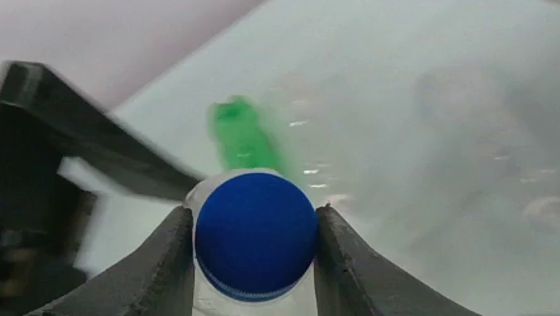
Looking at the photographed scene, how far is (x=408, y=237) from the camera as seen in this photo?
51.4 cm

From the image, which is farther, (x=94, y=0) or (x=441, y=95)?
(x=94, y=0)

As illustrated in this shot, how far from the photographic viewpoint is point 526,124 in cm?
56.4

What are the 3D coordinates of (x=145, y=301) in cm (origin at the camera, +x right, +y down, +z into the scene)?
(-2.2, 2.3, 8.5)

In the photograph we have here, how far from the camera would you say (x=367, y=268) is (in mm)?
100

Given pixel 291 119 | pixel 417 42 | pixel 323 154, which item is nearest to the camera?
pixel 323 154

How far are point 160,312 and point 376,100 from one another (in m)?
0.574

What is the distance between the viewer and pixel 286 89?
2.293 ft

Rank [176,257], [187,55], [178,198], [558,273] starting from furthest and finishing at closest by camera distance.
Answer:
[187,55]
[558,273]
[178,198]
[176,257]

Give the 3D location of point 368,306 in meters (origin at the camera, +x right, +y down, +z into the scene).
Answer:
(0.013, 0.022, 0.082)

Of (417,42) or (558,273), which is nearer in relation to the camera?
(558,273)

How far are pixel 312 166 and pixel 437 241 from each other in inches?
5.89

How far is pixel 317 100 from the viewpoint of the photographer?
670 mm

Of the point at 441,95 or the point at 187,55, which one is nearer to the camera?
the point at 441,95

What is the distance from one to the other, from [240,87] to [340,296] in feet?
2.137

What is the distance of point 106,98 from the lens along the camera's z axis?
0.814 m

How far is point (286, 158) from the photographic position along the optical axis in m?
0.585

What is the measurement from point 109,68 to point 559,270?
0.631 m

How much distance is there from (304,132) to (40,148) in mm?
417

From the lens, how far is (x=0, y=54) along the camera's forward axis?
0.688m

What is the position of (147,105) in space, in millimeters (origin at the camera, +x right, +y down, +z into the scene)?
(-188, -74, 760)

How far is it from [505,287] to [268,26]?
1.671 feet

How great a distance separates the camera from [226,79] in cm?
74.9
